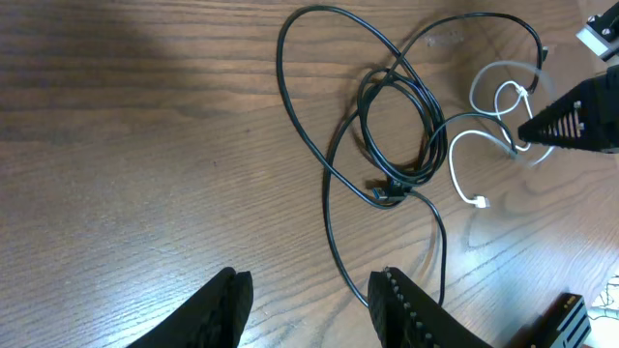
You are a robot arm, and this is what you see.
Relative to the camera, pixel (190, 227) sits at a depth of 23.0 centimeters.
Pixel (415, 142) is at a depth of 36.2 centimeters.
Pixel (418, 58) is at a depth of 38.0 centimeters.
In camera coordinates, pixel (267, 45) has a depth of 27.7 centimeters.
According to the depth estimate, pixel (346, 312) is 29.2 centimeters from the camera.
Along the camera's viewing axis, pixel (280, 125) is 27.5 centimeters out.
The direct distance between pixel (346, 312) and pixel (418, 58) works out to 30.0 centimeters.
